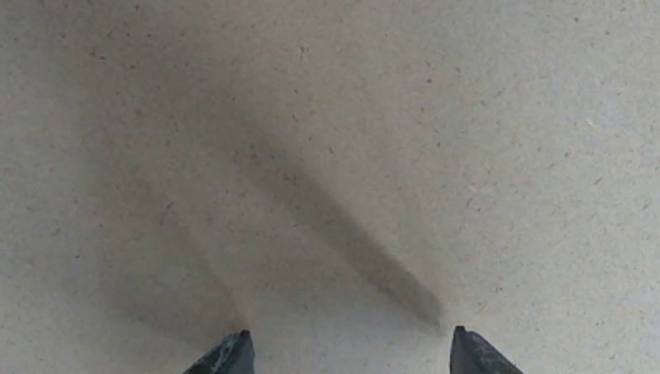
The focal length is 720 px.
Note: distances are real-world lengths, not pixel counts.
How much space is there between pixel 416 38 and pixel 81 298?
0.270ft

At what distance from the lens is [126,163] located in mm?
135

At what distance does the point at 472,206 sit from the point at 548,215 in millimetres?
17

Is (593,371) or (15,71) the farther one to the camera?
(593,371)

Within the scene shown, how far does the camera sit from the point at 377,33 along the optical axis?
0.433 feet

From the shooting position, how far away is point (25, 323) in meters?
0.144

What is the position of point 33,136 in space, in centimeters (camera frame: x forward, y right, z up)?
(13.1, -5.3, 0.9)

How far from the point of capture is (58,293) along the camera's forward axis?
142mm

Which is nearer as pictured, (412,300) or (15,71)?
(15,71)

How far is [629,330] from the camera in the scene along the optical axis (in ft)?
0.533

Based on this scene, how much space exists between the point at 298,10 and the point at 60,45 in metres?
0.041

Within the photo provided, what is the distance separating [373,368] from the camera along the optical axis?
157 millimetres

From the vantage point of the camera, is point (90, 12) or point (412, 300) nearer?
point (90, 12)

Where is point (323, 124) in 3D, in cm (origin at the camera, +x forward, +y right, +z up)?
(13.7, -0.1, 1.1)

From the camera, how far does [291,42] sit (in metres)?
0.131

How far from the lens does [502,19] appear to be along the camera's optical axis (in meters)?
0.134

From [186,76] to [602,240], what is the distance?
9.3 cm

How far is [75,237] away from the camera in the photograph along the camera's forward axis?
139mm

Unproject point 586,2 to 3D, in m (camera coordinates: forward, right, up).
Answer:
(0.134, 0.048, 0.034)

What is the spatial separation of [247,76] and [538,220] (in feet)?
0.218
